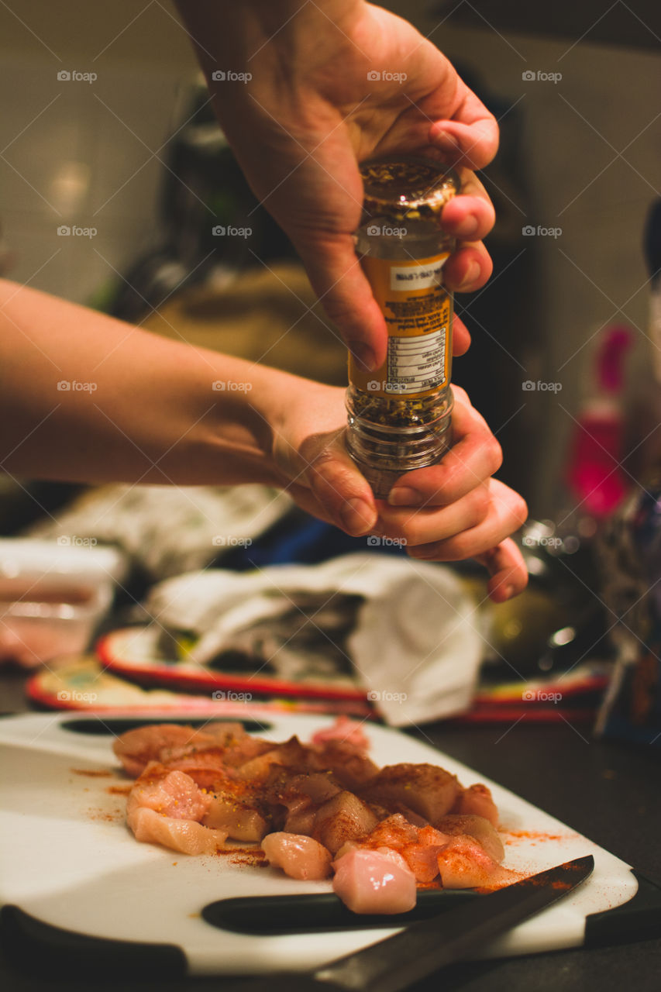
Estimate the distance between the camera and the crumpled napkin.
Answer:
82.9 cm
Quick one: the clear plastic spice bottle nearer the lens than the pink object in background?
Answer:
Yes
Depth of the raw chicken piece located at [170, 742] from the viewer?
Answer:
65.5 cm
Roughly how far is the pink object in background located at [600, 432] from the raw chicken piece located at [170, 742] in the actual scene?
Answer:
50.7 cm
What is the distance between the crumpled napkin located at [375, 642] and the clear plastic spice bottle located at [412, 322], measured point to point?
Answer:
33.4 cm
